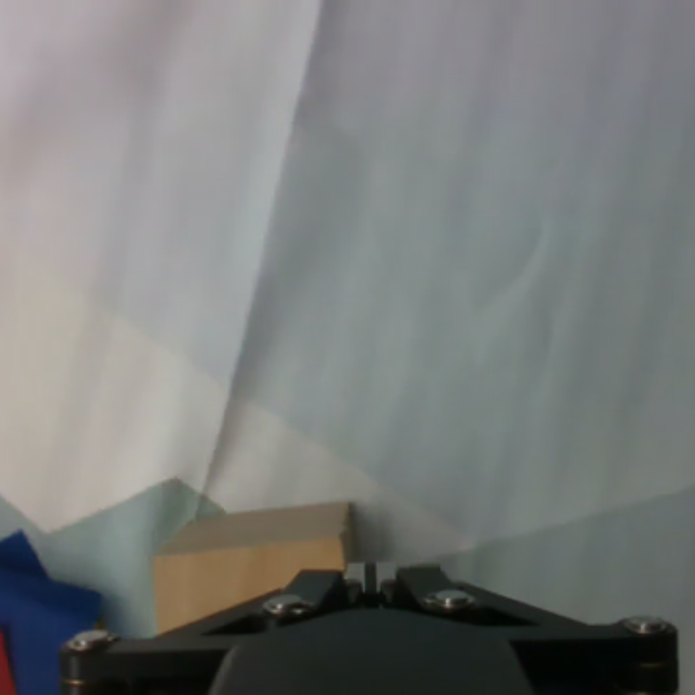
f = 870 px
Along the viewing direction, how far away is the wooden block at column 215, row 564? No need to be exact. The depth is 257 millimeters.
